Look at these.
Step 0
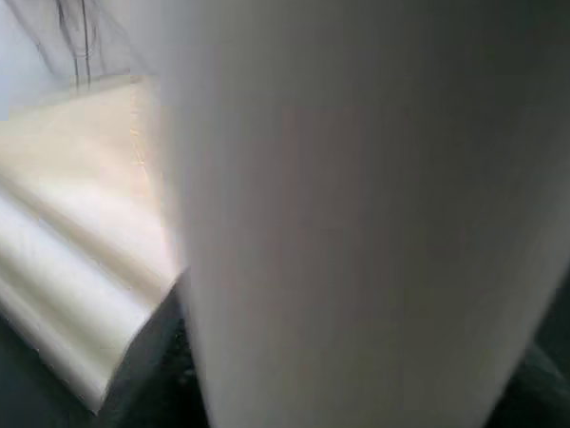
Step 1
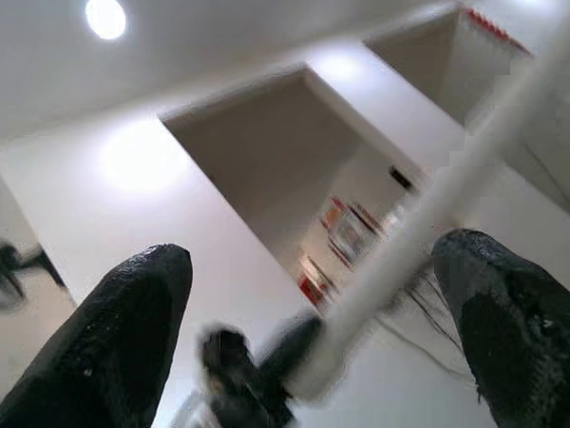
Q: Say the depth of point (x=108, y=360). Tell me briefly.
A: From where the picture was taken, point (x=108, y=360) is about 6 centimeters away.
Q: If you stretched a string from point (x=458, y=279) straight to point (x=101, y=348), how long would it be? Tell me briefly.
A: The real-world distance between point (x=458, y=279) and point (x=101, y=348) is approximately 7 centimeters.
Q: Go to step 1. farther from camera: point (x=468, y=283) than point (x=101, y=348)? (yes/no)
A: yes
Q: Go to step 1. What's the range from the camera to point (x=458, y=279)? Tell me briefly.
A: The z-distance from the camera to point (x=458, y=279) is 9 centimeters.
